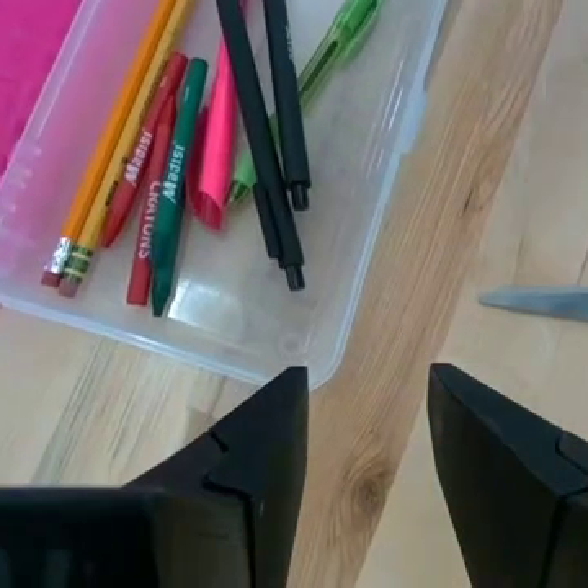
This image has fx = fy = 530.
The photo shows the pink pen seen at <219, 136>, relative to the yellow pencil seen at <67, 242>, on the right.
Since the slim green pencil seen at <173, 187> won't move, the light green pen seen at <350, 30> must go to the left in the image to meet it.
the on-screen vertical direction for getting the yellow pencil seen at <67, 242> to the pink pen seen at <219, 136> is up
